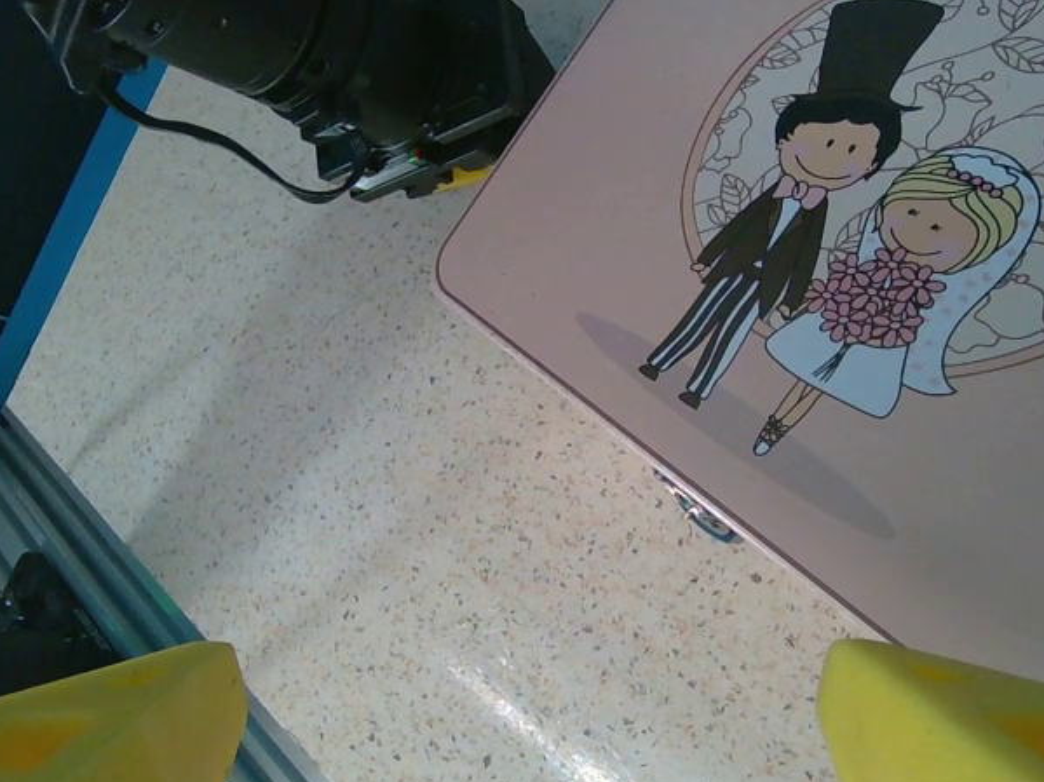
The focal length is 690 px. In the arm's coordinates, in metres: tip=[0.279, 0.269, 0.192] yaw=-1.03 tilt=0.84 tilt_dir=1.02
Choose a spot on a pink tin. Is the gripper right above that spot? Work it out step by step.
Pink tin: pixel (795, 258)
Going straight down, the gripper lands at: (757, 630)
Offset right in the picture: about 0.034 m
Offset up in the picture: about 0.099 m
Picture right, in the arm's axes = (cos(yaw), sin(yaw)) = (cos(-1.03), sin(-1.03)) = (0.515, -0.857)
Picture up, in the arm's axes = (-sin(yaw), cos(yaw)) = (0.857, 0.515)
Move = offset right * picture right + offset up * picture up = 0.034 * (0.515, -0.857) + 0.099 * (0.857, 0.515) = (0.102, 0.022) m
New position = tip + move = (0.279, 0.269) + (0.102, 0.022) = (0.381, 0.291) m
Distance to move = sqrt(0.102^2 + 0.022^2) = 0.104 m
Lined up (within 0.02 m)? 0.104 >= 0.02, so no
